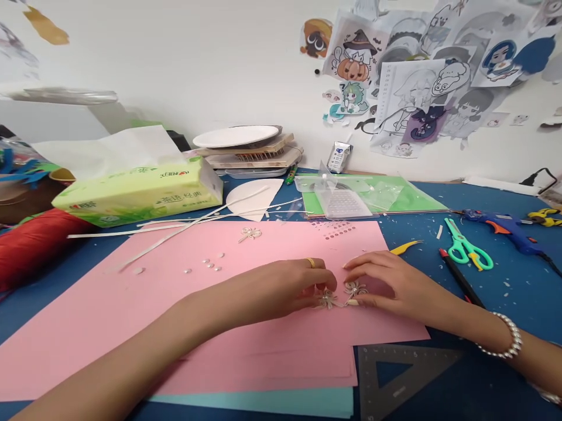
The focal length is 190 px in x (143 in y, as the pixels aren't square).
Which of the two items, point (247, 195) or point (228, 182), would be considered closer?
point (247, 195)

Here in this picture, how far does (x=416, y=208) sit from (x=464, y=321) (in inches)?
10.33

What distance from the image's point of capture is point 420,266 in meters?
0.23

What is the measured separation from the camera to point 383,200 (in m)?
0.34

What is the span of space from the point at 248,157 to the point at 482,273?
0.53 m

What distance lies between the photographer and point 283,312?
0.532 ft

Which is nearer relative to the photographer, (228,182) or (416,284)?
(416,284)

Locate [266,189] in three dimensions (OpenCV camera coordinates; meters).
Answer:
(-0.027, -0.062, 0.413)

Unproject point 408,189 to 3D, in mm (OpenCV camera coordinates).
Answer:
(304, -68, 387)

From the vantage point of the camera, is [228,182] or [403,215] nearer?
[403,215]

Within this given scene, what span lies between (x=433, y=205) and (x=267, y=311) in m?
0.39

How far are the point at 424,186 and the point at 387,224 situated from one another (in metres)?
0.29

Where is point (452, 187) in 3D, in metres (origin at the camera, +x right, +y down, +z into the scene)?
(0.477, -0.088, 0.419)

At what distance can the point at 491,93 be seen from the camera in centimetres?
29.5

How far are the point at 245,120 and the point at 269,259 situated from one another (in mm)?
666

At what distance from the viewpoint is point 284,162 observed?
0.42 metres

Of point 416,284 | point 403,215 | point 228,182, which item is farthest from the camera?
point 228,182

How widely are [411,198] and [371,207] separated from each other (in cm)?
11.6

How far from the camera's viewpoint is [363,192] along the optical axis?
37.4 cm

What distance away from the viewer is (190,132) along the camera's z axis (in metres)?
0.66

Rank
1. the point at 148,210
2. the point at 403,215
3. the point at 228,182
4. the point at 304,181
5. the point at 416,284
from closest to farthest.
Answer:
the point at 416,284
the point at 403,215
the point at 148,210
the point at 304,181
the point at 228,182

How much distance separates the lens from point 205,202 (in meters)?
0.35

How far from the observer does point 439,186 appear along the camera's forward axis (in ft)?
1.43
